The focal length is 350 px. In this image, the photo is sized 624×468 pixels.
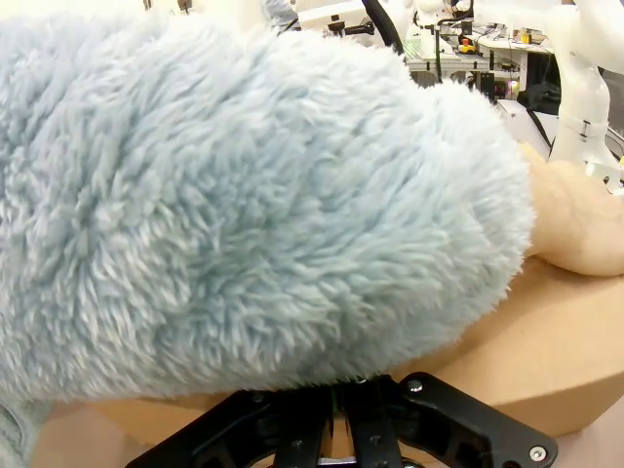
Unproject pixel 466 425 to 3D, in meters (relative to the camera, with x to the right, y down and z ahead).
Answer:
(0.043, 0.051, 0.081)

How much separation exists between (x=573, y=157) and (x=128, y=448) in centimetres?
81.3

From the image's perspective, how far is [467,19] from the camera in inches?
78.29

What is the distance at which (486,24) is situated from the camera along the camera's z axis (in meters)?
1.761

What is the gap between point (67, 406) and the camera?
0.249 metres

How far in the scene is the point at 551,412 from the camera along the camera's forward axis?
145 mm

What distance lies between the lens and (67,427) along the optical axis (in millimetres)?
234

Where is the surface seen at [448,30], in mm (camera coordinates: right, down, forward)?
(1024, -1554, 2184)

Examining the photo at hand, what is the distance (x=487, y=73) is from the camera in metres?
1.821

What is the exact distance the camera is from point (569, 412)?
14.8cm

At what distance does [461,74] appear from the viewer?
2.067 meters

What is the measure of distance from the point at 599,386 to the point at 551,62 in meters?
2.302

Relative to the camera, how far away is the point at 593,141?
517 millimetres

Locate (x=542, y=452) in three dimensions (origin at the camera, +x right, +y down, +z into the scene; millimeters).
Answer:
(66, 61, 72)
